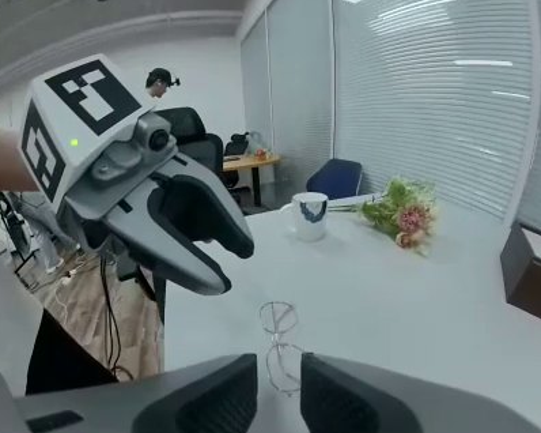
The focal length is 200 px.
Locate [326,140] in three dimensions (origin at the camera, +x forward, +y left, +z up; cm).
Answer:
(149.5, -41.0, 56.7)

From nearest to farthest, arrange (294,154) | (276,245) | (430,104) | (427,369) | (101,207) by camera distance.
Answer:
1. (101,207)
2. (427,369)
3. (276,245)
4. (430,104)
5. (294,154)

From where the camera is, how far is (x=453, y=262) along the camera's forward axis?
1.092 feet

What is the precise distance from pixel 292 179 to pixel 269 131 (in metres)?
0.757

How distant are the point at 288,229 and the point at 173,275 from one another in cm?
39.4

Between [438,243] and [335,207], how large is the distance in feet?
0.965

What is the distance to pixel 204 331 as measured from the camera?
0.779ft

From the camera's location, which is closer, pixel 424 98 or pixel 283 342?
pixel 283 342

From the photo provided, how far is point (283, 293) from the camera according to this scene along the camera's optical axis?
29.9 centimetres

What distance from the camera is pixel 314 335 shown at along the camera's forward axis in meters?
0.222

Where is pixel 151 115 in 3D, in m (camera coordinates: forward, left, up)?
(0.137, 0.086, 0.077)

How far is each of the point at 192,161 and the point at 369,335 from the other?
27.8cm

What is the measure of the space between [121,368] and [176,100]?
3412 mm

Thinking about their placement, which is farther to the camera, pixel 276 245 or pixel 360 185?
pixel 360 185

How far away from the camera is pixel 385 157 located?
1012 mm

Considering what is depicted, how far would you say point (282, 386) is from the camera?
0.165m

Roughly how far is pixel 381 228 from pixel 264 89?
2.468 metres

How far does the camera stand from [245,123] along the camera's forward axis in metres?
3.303

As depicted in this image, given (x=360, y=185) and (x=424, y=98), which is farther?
(x=360, y=185)

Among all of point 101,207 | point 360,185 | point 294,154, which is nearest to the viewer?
point 101,207

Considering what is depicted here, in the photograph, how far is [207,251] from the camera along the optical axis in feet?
1.426

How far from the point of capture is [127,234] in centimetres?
11.6

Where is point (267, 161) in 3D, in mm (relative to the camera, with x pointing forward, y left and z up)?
(1923, 32, 512)
